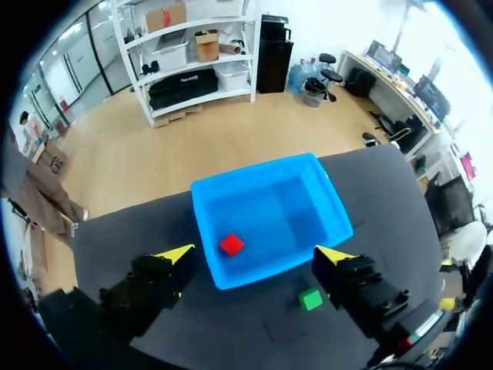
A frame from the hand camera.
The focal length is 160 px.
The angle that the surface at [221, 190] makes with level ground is 85°.
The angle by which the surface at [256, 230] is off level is 2°.
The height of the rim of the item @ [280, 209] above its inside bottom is 0.07 metres.
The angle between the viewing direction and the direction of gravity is 28°.
